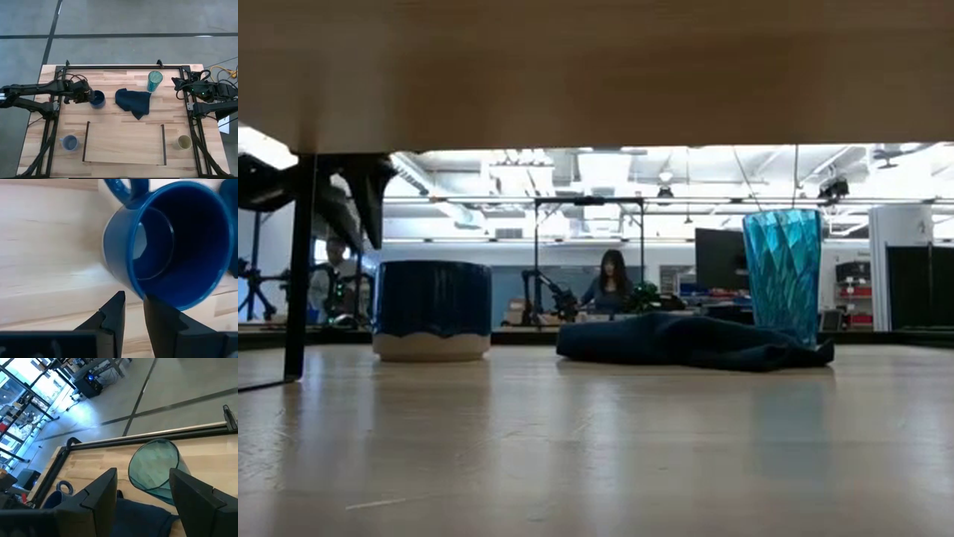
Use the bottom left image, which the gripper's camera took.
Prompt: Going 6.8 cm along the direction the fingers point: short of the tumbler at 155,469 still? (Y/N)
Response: Y

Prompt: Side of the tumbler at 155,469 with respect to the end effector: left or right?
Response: right

